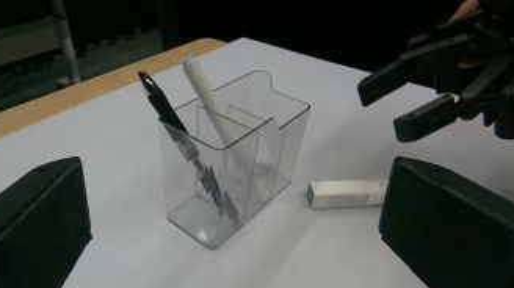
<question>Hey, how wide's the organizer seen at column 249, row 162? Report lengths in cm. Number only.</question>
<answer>14.7</answer>
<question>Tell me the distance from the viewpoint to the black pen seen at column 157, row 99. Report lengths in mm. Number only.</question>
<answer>232</answer>
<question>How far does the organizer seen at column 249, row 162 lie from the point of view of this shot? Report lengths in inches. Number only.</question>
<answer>9.9</answer>
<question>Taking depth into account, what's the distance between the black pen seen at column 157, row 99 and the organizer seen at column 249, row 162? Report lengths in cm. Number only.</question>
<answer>8.0</answer>
